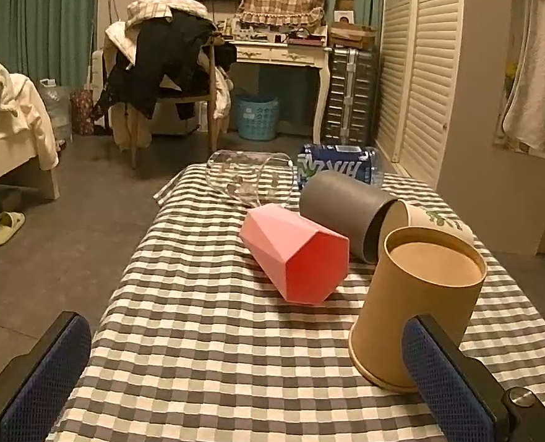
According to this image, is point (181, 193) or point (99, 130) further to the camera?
point (99, 130)

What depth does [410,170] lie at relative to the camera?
1848 mm

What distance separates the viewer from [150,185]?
1827mm

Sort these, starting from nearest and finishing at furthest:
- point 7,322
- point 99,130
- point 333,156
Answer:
point 333,156 → point 7,322 → point 99,130

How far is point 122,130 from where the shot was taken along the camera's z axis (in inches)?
78.70

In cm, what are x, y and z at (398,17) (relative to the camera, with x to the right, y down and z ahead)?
(81.2, -126.7, 205.7)

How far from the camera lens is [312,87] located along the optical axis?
255.8 centimetres

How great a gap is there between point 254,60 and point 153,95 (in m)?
0.85

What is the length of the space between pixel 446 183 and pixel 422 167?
0.30m

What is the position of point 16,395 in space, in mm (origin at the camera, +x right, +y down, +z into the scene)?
(-55, 39, 64)

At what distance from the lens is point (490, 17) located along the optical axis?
41.73 inches

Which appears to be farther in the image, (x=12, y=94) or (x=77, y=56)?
(x=77, y=56)

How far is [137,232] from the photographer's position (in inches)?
55.44

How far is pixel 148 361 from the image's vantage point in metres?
0.24

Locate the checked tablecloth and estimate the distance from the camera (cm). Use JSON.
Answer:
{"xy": [260, 403], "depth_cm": 22.1}

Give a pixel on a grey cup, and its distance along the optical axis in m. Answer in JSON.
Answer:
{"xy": [346, 209], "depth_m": 0.367}

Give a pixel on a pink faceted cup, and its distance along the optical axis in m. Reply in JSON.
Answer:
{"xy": [297, 258], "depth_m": 0.287}

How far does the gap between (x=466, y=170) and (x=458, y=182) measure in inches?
2.23

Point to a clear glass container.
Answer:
(249, 178)

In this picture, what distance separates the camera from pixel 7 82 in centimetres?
111.7

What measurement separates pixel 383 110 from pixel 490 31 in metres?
1.35

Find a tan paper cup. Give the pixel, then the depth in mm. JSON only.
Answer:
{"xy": [417, 305], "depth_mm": 211}
